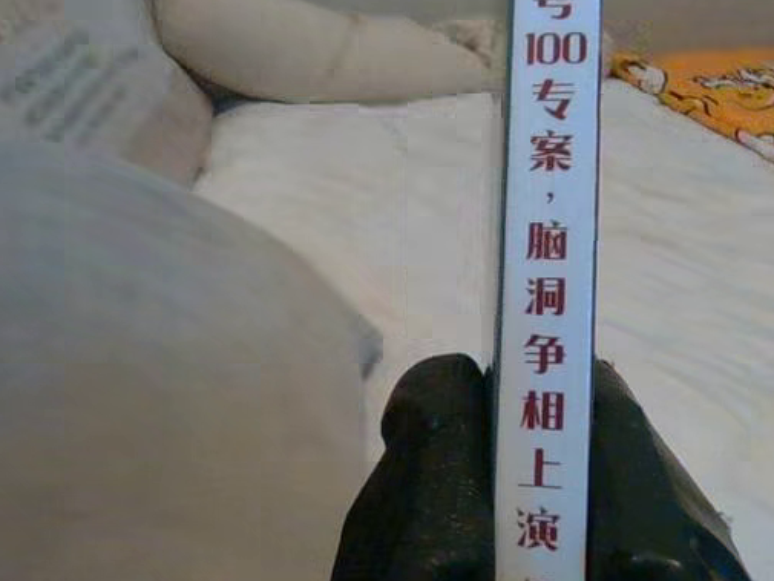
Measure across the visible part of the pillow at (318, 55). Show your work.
True size ≈ 41.3 cm
Opposite edges: (156, 8), (448, 93)
Size in the image = sqrt((448 - 156)^2 + (93 - 8)^2) = 304 px
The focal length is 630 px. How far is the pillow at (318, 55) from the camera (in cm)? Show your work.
Distance = focal length * true size / size in the image = 630 * 41.3 / 304 = 85.6 cm
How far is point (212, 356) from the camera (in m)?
0.218
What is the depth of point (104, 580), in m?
0.143
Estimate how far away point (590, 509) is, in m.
0.064
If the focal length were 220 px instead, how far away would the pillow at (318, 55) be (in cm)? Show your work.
Distance = focal length * true size / size in the image = 220 * 41.3 / 304 = 29.9 cm
